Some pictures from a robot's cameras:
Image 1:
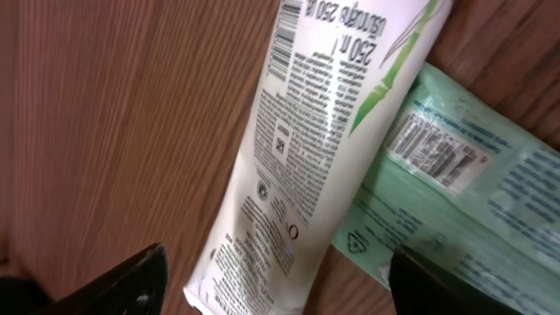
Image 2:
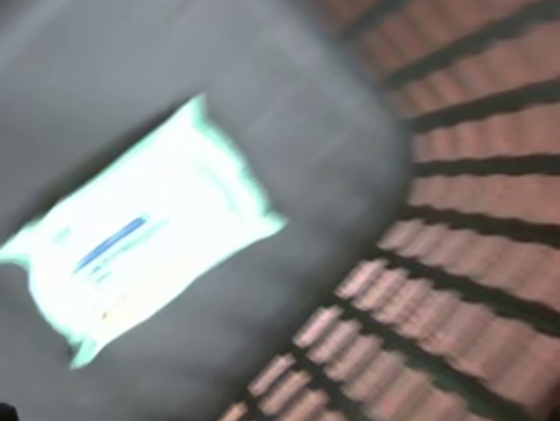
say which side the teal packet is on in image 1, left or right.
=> Right
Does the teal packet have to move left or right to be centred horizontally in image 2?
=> Right
